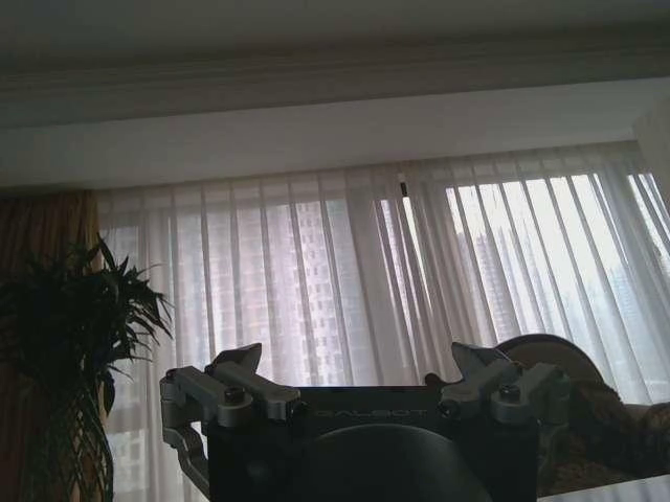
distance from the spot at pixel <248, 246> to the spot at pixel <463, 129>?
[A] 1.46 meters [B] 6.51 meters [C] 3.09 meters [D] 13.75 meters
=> [A] 1.46 meters
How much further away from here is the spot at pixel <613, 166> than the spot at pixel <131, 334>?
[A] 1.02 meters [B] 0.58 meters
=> [A] 1.02 meters
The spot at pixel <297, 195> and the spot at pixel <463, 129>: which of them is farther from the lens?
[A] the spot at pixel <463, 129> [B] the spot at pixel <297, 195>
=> [B] the spot at pixel <297, 195>
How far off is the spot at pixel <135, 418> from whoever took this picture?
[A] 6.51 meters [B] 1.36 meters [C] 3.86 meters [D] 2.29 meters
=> [D] 2.29 meters
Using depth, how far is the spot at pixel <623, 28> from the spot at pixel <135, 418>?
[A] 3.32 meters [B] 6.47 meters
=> [A] 3.32 meters
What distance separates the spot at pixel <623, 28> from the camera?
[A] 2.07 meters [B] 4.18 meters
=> [A] 2.07 meters
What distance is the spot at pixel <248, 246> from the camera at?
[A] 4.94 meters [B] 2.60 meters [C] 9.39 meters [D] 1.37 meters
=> [B] 2.60 meters
